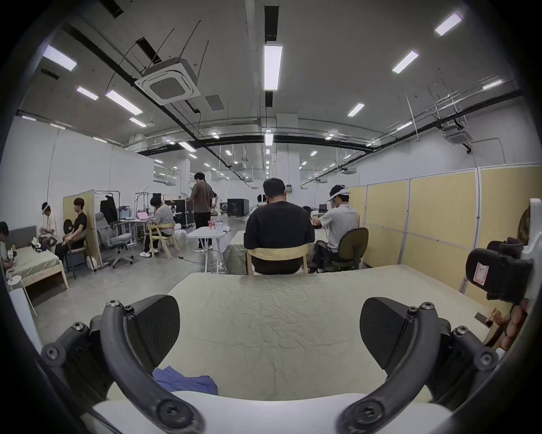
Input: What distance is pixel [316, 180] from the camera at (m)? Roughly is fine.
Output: 6.95
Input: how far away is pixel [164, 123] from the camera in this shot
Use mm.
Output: 4976
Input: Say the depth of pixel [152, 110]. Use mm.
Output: 3870
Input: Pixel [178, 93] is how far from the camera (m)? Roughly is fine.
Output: 2.21
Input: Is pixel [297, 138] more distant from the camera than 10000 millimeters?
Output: No.
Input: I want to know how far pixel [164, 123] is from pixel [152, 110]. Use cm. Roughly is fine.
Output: 112
